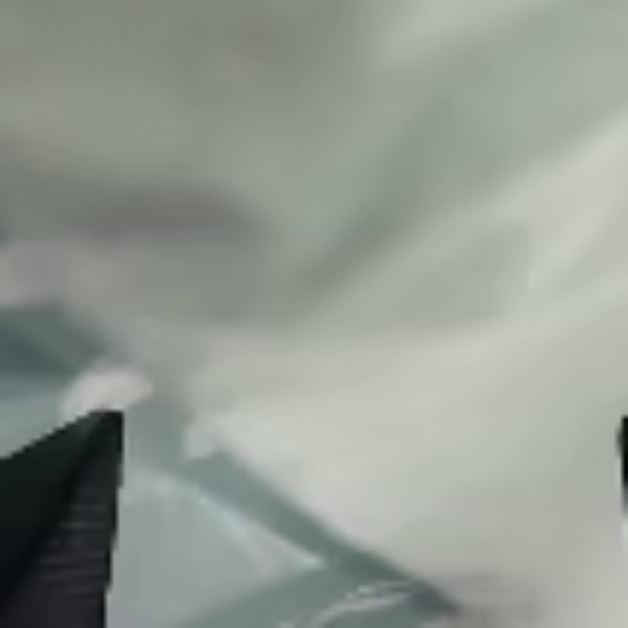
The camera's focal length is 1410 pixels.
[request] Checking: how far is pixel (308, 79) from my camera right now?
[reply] 6.2 in.
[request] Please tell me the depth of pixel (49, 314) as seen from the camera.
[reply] 6.4 in.
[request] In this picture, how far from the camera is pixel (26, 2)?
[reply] 5.2 in.
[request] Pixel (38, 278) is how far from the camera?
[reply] 6.2 in.
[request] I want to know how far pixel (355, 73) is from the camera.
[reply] 6.3 in.
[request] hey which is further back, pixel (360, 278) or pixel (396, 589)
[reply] Pixel (396, 589).
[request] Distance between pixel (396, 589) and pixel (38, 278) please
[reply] 4.7 in.
